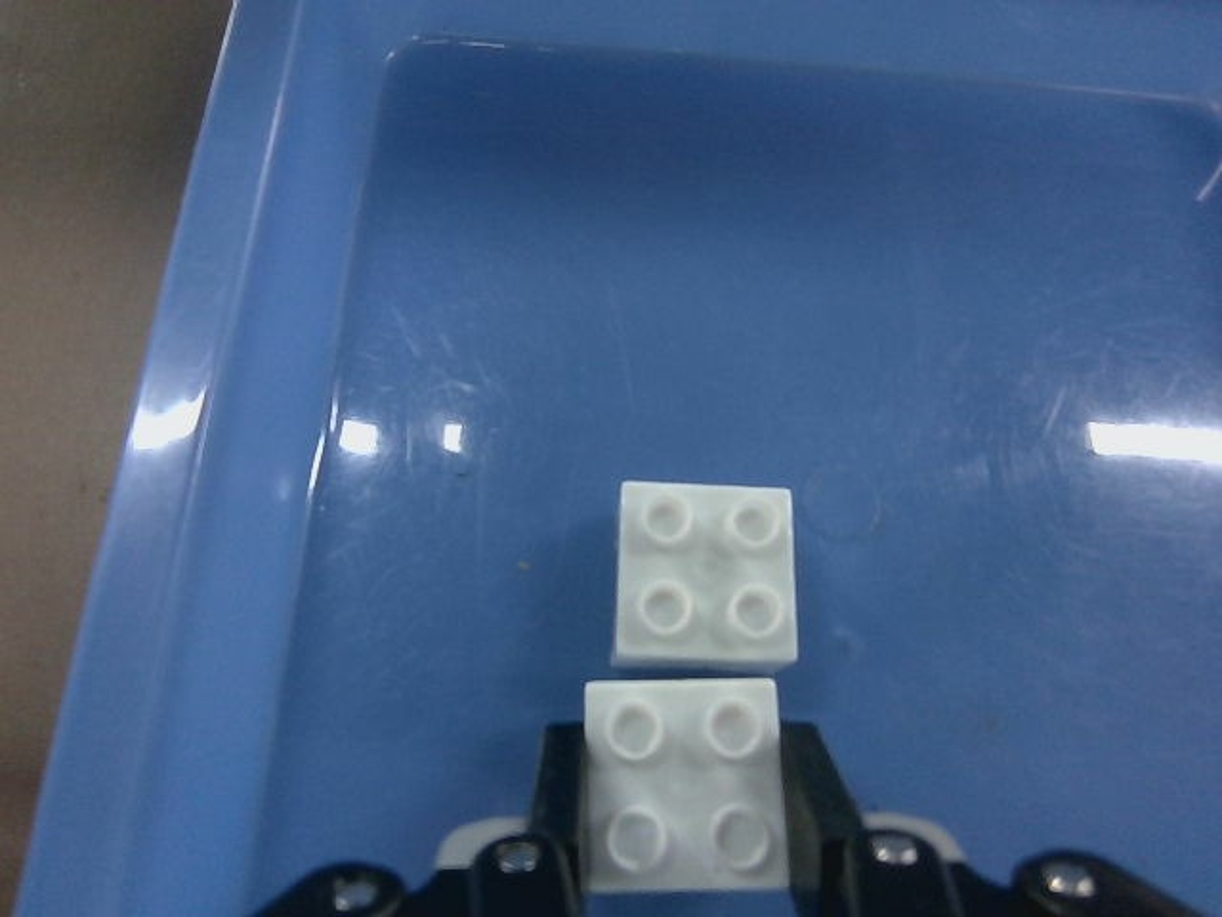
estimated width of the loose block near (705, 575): 0.032 m
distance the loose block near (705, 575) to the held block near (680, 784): 0.035 m
